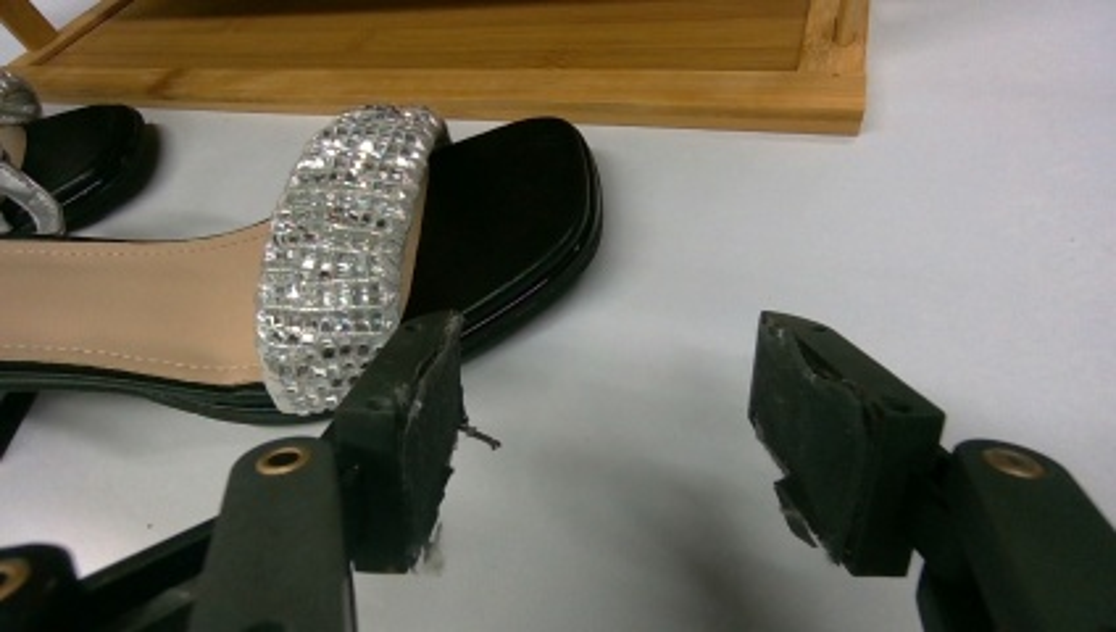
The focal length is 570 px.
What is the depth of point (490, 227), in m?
0.158
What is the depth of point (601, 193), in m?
0.186
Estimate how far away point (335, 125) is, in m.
0.152
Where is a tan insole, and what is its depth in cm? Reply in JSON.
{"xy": [125, 306], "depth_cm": 15.5}
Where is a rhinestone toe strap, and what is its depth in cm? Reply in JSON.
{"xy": [330, 283], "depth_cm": 12.4}
